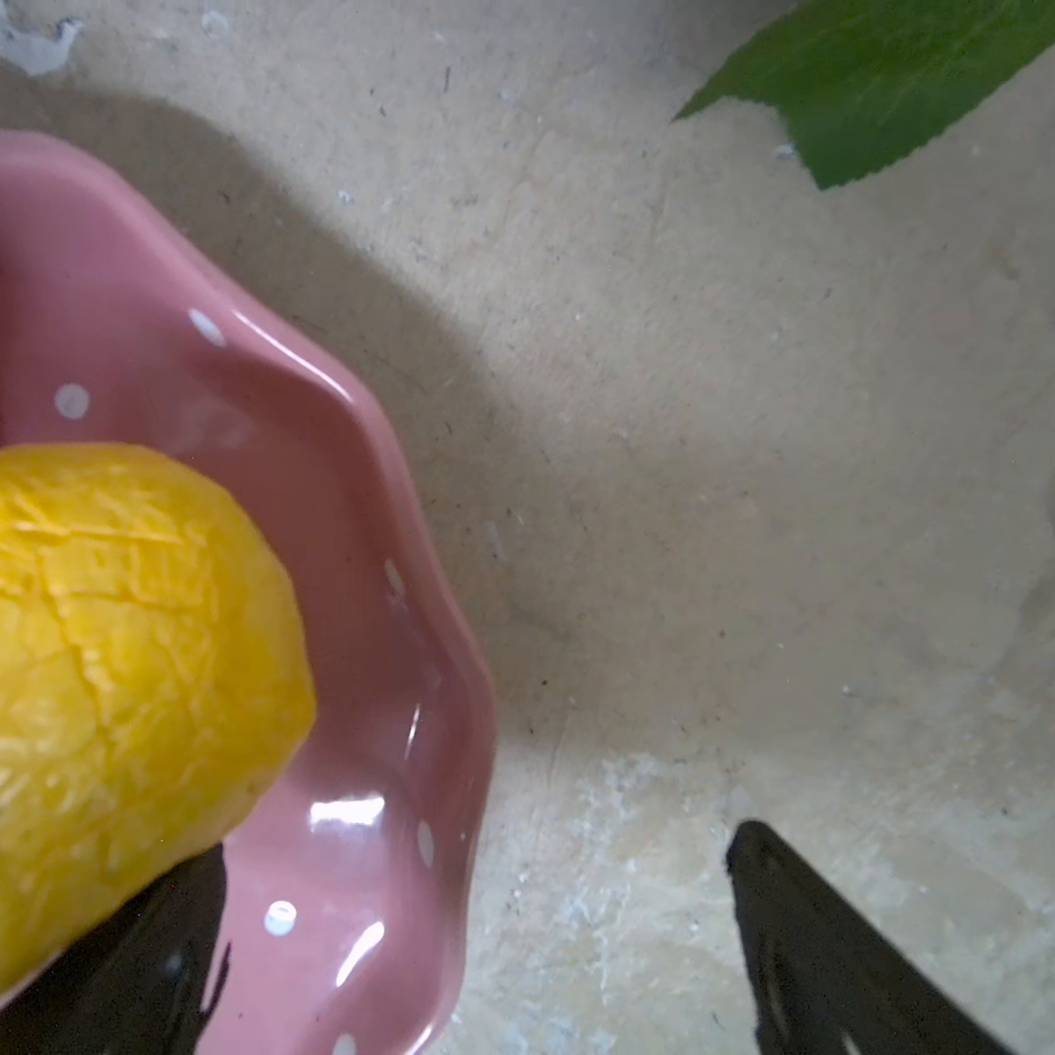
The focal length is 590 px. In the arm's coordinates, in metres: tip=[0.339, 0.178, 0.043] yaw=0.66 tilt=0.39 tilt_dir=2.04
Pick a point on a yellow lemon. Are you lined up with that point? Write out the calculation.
Yellow lemon: at (79, 705)
Going straight down, the gripper lands at: (471, 836)
Gap right in the picture ≈ -0.044 m
Gap up in the picture ≈ 0.035 m
Picture right, in the arm's axes = (cos(yaw), sin(yaw)) = (cos(0.66), sin(0.66)) = (0.790, 0.613)
Picture up, in the arm's axes = (-sin(yaw), cos(yaw)) = (-0.613, 0.790)
Move = gap right * picture right + gap up * picture up = -0.044 * (0.790, 0.613) + 0.035 * (-0.613, 0.790) = (-0.056, 0.001) m
Target = tip + move = (0.339, 0.178) + (-0.056, 0.001) = (0.283, 0.179) m
Length of the move = sqrt((-0.056)^2 + 0.001^2) = 0.056 m
Lined up (within 0.02 m)? 0.056 >= 0.02, so no
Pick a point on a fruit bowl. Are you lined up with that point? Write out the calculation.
Fruit bowl: at (102, 338)
Going straight down, the gripper lands at: (471, 836)
Gap right in the picture ≈ -0.063 m
Gap up in the picture ≈ 0.079 m
Picture right, in the arm's axes = (cos(yaw), sin(yaw)) = (cos(0.66), sin(0.66)) = (0.790, 0.613)
Picture up, in the arm's axes = (-sin(yaw), cos(yaw)) = (-0.613, 0.790)
Move = gap right * picture right + gap up * picture up = -0.063 * (0.790, 0.613) + 0.079 * (-0.613, 0.790) = (-0.098, 0.024) m
Target = tip + move = (0.339, 0.178) + (-0.098, 0.024) = (0.241, 0.202) m
Length of the move = sqrt((-0.098)^2 + 0.024^2) = 0.101 m
Lined up (within 0.02 m)? 0.101 >= 0.02, so no
